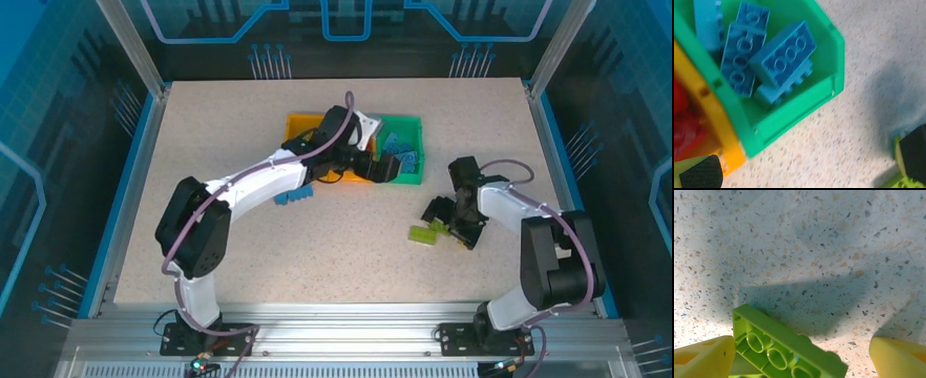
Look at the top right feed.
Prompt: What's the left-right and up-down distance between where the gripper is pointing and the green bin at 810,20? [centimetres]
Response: Approximately 2.1 cm to the left and 2.7 cm up.

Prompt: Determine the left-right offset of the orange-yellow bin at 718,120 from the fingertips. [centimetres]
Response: Maybe 7.7 cm to the left.

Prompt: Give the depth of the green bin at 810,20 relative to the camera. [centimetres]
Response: Approximately 22.2 cm.

